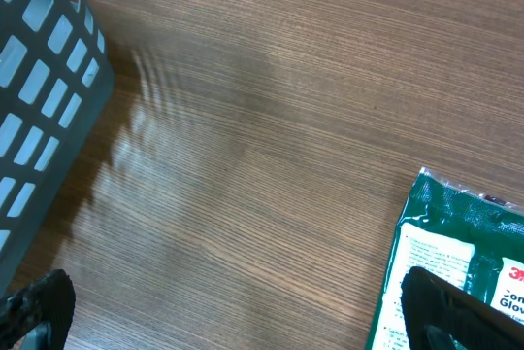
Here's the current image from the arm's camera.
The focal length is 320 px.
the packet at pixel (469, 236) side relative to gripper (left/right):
right
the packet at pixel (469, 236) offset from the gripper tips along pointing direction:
12.0cm
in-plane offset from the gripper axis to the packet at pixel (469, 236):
right: 17.3cm, down: 7.1cm
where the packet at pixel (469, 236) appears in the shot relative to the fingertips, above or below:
above
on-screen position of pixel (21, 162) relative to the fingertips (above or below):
above
